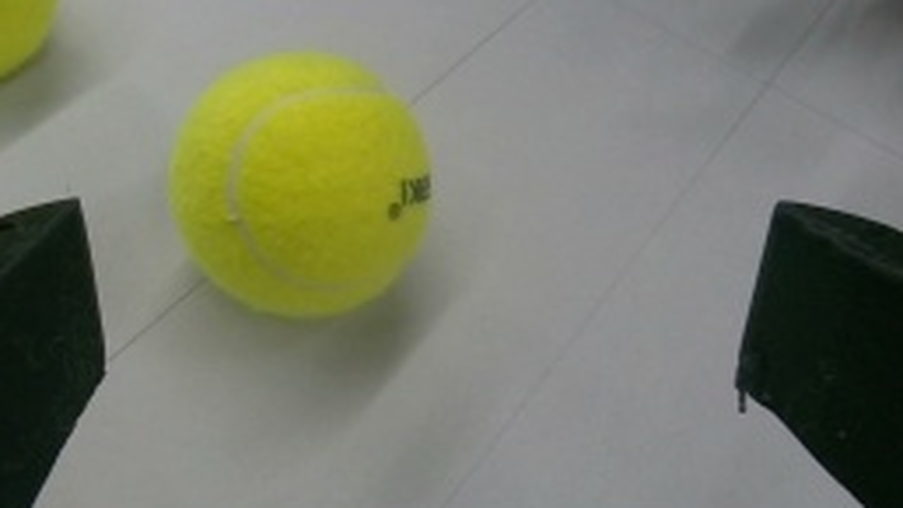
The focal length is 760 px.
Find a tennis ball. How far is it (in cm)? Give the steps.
Location: (299, 176)
Edges: (299, 54), (299, 317)
Apparent size = 317 - 54 = 263 px
Actual size ~ 6.3 cm
Distance = focal length * actual size / apparent size = 760 * 6.3 / 263 = 18.2 cm
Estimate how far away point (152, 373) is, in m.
0.198
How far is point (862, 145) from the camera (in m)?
0.275
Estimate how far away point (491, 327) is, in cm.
21.7
